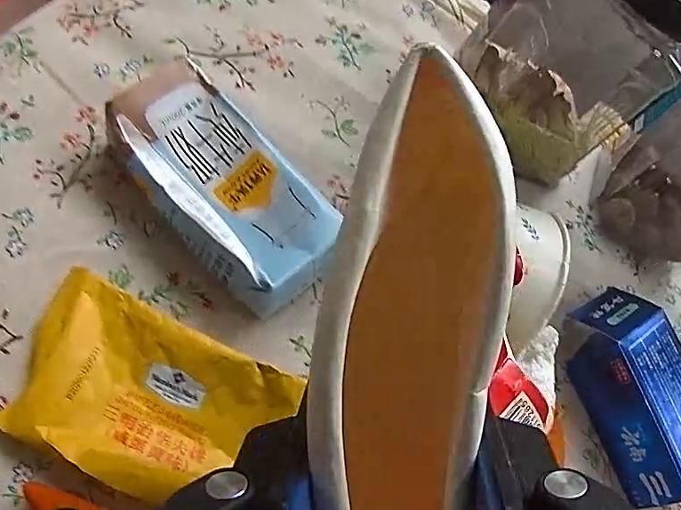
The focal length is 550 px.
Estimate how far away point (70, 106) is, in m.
0.235
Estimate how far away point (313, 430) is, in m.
0.084
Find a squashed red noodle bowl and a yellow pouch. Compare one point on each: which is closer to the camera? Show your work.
Squashed red noodle bowl: at (421, 336), depth ≈ 8.6 cm
Yellow pouch: at (140, 388), depth ≈ 18.9 cm
Compare the depths: 8.6 < 18.9
Closer: squashed red noodle bowl
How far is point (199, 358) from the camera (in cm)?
19.9
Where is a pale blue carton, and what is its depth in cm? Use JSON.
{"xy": [229, 192], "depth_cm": 22.7}
